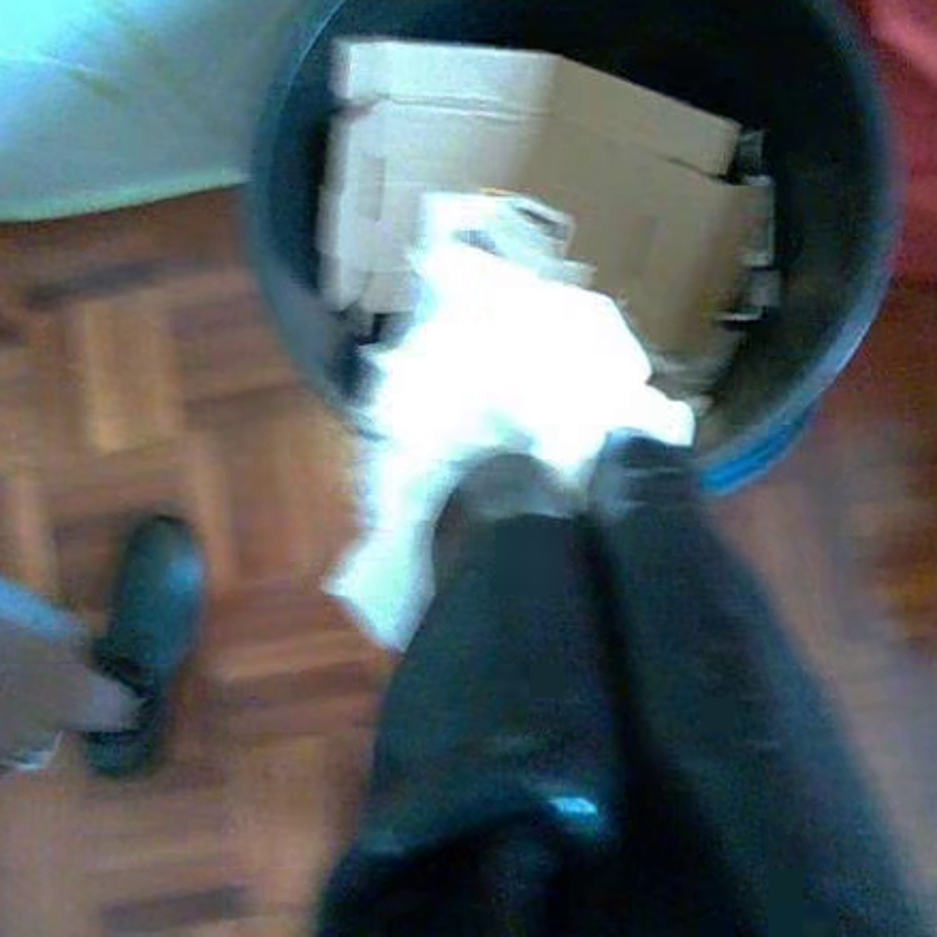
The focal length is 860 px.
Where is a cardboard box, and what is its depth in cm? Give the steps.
Position in the image: (440, 116)
Edge pixels: (330, 166), (745, 222)
Size in pixels = √((745 − 330)² + (222 − 166)²) = 419 px
Real size ≈ 22.0 cm
Distance from the camera = focal length × real size / size in pixels = 860 × 22.0 / 419 = 45.2 cm
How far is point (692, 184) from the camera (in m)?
0.448
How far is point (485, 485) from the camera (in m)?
0.081
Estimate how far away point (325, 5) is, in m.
0.418
